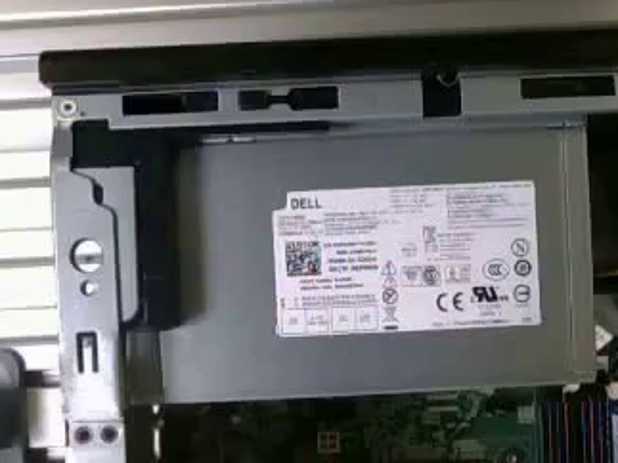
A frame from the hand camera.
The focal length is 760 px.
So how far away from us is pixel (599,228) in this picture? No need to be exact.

About 379 mm from the camera.

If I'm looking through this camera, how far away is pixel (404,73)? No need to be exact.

215 mm from the camera.

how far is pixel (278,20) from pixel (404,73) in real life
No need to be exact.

I'd say 180 mm.

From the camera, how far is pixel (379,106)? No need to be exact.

Roughly 216 mm from the viewpoint.

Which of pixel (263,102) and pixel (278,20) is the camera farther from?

My answer is pixel (278,20).

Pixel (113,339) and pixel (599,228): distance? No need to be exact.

I get 265 mm.

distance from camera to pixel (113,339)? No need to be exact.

I'd say 207 mm.

